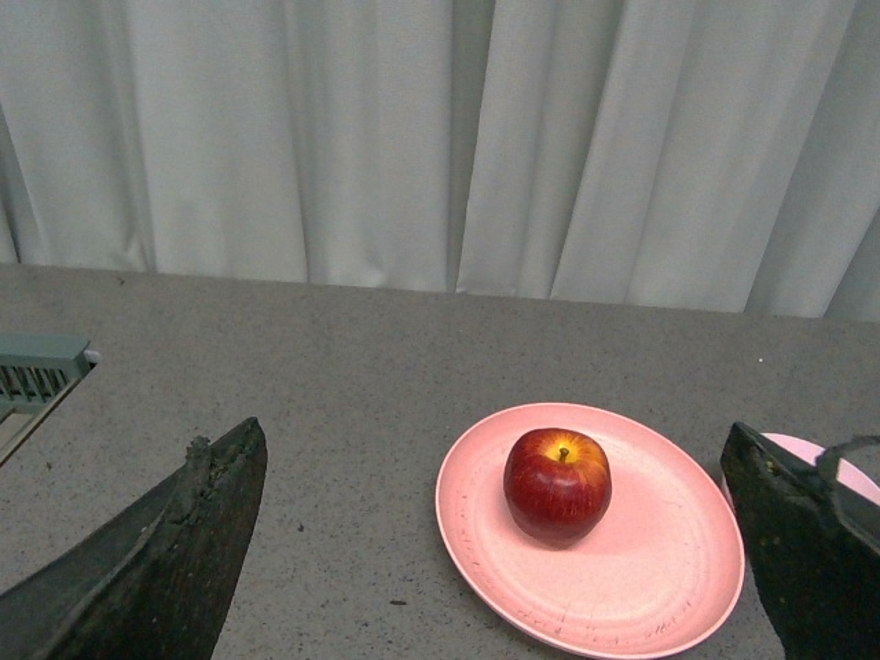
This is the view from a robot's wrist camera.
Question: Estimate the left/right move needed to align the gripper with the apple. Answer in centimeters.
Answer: Right 7 cm.

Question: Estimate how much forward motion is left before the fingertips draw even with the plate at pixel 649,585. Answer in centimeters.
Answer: 17 cm.

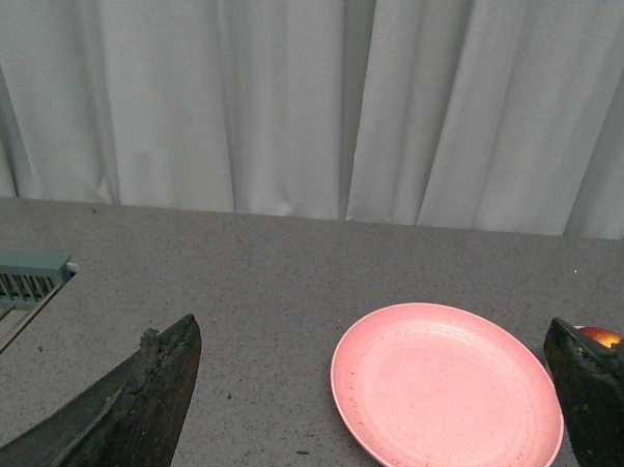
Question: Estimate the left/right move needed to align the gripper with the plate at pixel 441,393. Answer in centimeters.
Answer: Right 10 cm.

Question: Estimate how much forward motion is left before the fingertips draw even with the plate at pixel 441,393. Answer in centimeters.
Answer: 22 cm.

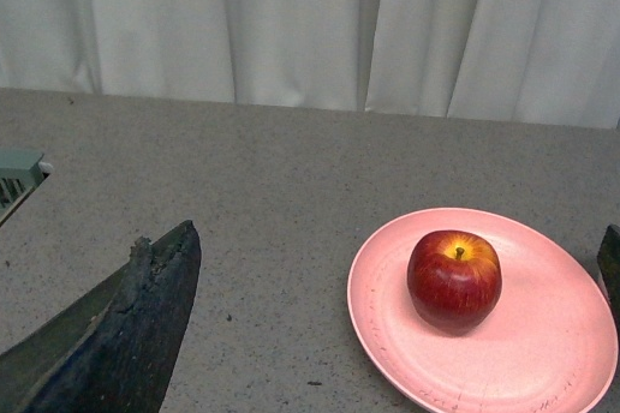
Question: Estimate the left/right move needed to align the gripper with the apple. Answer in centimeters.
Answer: Right 7 cm.

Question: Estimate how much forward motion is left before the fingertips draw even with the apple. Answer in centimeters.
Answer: 20 cm.

